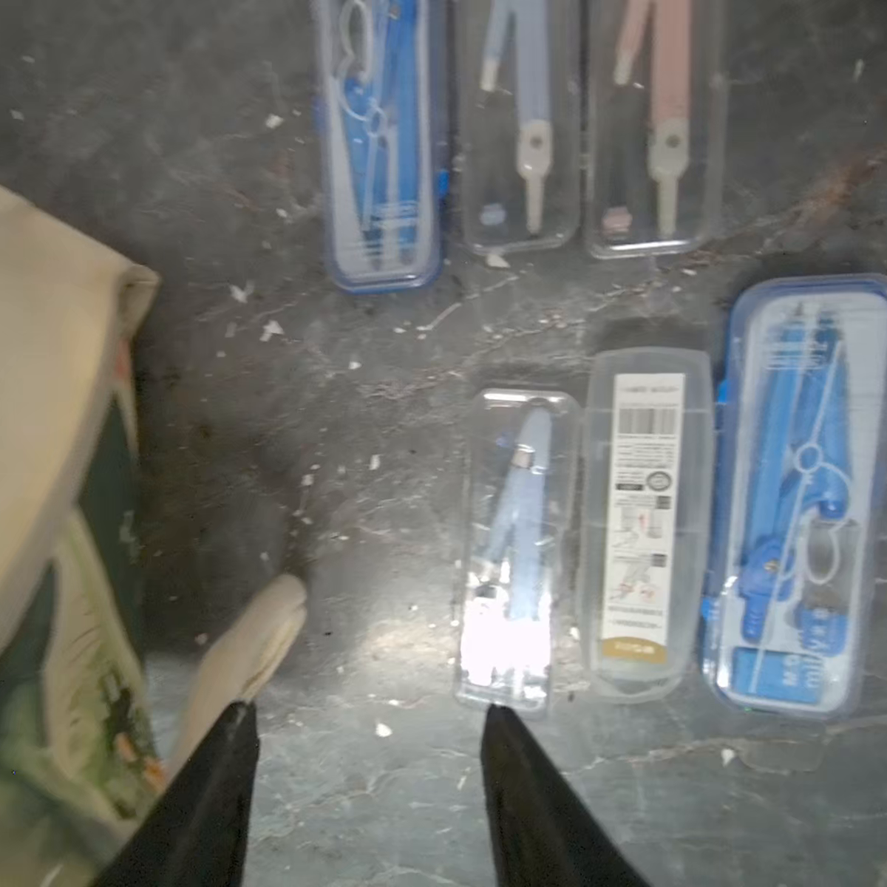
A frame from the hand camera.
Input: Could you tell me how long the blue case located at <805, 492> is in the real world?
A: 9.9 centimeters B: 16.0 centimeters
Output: B
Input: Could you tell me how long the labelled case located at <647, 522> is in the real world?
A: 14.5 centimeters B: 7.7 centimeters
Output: A
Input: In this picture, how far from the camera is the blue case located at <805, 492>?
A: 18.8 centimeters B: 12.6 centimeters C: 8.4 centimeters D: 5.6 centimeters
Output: A
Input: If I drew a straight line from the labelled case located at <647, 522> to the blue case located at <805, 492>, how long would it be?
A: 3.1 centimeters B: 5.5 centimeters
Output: B
